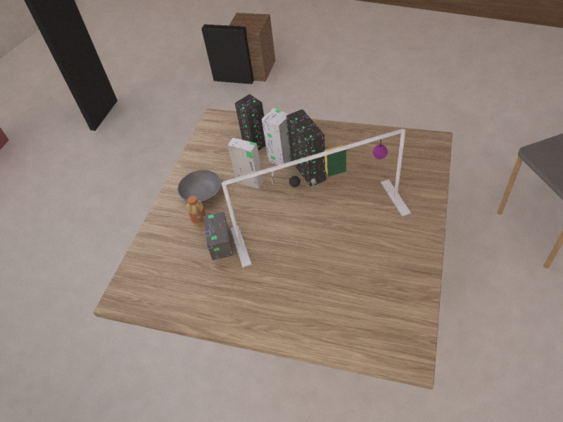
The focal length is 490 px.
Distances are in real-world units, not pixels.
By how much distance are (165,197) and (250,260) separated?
43.7cm

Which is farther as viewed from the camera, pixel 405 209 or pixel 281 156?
pixel 281 156

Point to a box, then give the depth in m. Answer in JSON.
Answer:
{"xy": [276, 136], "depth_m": 1.694}

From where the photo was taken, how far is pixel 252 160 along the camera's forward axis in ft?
5.373

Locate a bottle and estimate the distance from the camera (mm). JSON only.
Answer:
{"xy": [195, 211], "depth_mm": 1602}

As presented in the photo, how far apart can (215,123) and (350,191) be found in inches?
25.73

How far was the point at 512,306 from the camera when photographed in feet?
7.697

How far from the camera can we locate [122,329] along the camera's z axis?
8.088 ft

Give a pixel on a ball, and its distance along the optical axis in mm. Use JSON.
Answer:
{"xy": [380, 151], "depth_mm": 1444}

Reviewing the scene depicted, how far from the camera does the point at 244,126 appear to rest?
1796 millimetres

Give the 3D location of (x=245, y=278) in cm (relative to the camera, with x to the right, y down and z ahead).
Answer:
(-10.9, 20.5, 150.9)

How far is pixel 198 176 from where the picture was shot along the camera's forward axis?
5.869 feet

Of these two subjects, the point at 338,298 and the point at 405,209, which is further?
the point at 405,209

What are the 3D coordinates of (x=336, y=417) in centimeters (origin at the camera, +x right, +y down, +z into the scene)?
(23.4, 87.6, 209.7)

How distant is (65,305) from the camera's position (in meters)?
2.588

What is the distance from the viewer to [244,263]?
5.021 ft

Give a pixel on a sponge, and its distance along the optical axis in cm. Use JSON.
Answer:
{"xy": [336, 162], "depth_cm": 143.7}

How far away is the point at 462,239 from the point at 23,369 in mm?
2296

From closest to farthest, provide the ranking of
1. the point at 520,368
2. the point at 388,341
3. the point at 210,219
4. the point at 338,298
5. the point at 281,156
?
the point at 388,341 → the point at 338,298 → the point at 210,219 → the point at 281,156 → the point at 520,368

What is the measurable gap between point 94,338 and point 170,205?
1106 mm

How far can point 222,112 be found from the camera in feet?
6.691
